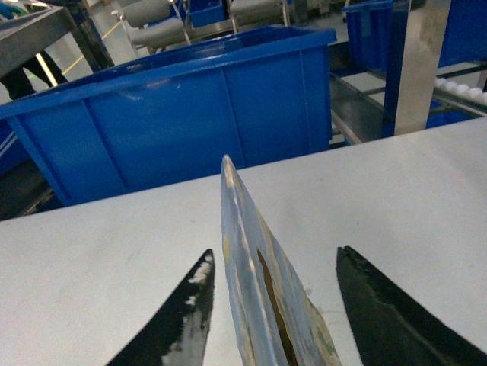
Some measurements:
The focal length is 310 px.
**Question:** Before grasping the big blue bin at <153, 121>, does the gripper need to go left?
Options: No | Yes
**Answer:** Yes

**Question:** depth of the big blue bin at <153, 121>
Options: 33.1 inches | 66.1 inches | 131.9 inches | 16.6 inches
**Answer:** 16.6 inches

